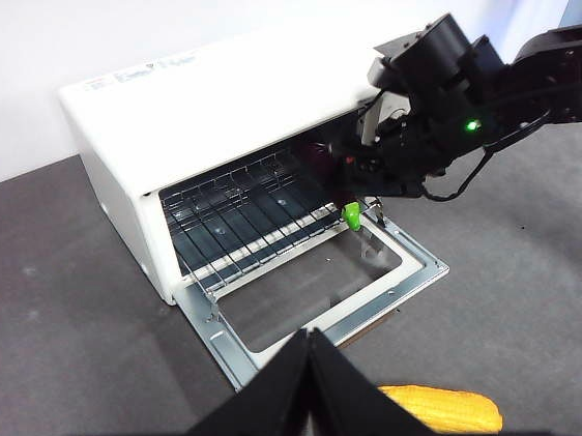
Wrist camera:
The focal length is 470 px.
> What distance is the oven seen at column 207, row 105 from the robot's fingertips?
Roughly 43.3 cm
